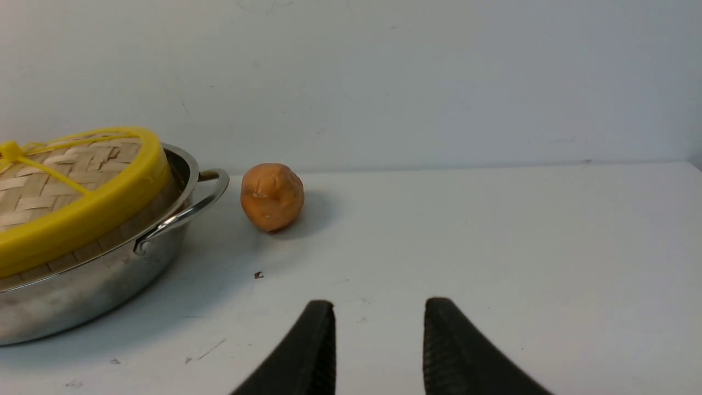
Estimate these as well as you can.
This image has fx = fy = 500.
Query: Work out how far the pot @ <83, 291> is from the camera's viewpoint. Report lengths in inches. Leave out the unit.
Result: 13.6
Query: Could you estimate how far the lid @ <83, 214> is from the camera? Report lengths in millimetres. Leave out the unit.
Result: 338
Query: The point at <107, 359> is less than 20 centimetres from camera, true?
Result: Nope
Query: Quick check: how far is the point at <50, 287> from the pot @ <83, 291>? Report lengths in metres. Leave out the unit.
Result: 0.022
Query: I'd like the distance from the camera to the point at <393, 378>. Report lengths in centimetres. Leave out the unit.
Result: 32.6
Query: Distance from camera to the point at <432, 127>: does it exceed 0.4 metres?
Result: Yep
